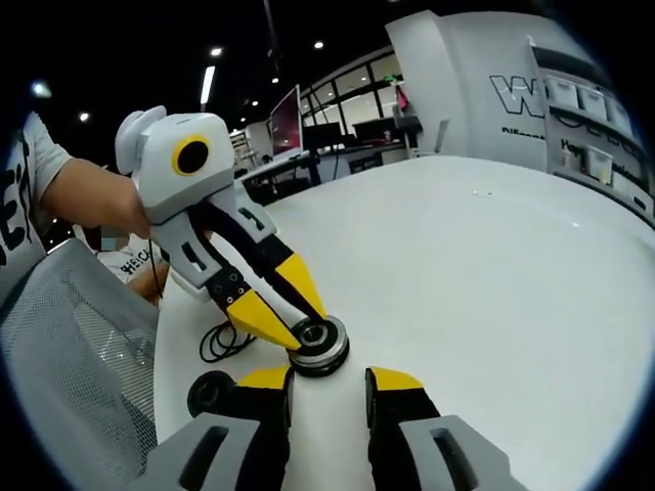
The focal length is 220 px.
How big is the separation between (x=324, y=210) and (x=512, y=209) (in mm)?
360

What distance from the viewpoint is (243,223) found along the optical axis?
14.8cm

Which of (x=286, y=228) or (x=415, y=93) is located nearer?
(x=286, y=228)

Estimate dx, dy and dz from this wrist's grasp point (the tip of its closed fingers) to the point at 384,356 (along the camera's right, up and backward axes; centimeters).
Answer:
(3.3, -0.3, -0.7)

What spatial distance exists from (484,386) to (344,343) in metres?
0.10

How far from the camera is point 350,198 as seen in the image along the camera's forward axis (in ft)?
1.48

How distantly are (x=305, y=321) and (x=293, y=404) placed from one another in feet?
0.19

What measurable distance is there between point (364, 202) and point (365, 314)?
29.4 cm

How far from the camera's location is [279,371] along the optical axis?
0.10 meters

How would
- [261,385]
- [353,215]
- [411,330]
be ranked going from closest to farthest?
[261,385] → [411,330] → [353,215]

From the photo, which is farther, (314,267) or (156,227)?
(314,267)

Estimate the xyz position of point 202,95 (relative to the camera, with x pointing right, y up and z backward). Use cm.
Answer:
(-182.3, 236.4, -202.6)

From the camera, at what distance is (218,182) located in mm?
142

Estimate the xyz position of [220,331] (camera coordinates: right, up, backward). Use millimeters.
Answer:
(-106, -70, -185)

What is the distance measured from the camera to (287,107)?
0.61m

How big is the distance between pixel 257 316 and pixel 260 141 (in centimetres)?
501.6

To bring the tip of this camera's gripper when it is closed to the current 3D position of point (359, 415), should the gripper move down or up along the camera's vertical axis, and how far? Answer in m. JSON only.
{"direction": "down", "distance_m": 0.028}

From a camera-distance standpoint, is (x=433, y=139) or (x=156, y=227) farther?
(x=433, y=139)

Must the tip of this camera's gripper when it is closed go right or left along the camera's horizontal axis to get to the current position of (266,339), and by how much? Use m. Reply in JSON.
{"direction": "left", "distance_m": 0.042}

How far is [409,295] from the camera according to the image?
0.18m

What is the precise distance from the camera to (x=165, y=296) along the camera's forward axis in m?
0.28

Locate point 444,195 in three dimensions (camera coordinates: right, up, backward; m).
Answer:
(0.225, 0.126, -0.368)

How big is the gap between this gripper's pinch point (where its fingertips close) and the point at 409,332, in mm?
58

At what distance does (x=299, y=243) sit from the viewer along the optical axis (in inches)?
12.16

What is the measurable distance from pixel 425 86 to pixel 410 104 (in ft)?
1.01

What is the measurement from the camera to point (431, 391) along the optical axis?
0.335 ft

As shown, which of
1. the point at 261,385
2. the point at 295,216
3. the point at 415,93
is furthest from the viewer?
the point at 415,93
